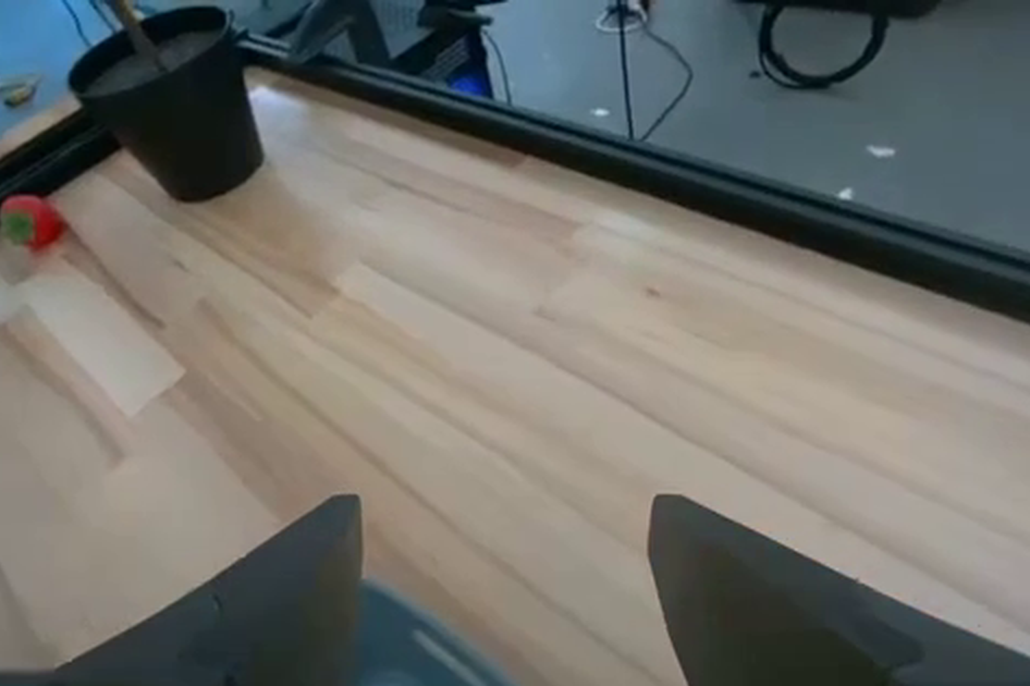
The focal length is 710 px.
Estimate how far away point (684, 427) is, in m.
0.309
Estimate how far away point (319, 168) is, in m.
0.520
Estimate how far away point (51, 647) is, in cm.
31.4
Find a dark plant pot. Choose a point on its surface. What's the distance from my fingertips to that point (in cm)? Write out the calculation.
Where the fingertips would meet: pixel (517, 516), depth ≈ 10.9 cm
Dark plant pot: pixel (177, 109), depth ≈ 46.2 cm
Forward = object depth - fingertip depth = 46.2 - 10.9 = 35.3 cm
Right of the fingertips ≈ -18.9 cm
Down from the fingertips ≈ -20.7 cm
Straight-line distance = √(forward² + right² + down²) = √(35.3² + (-18.9)² + (-20.7)²) = 45.1 cm
